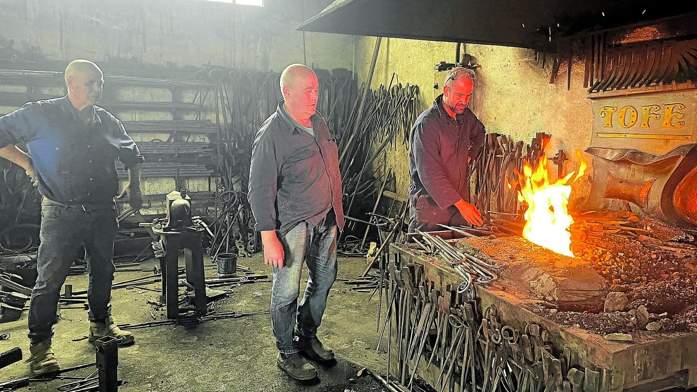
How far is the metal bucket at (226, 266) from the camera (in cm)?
544.1
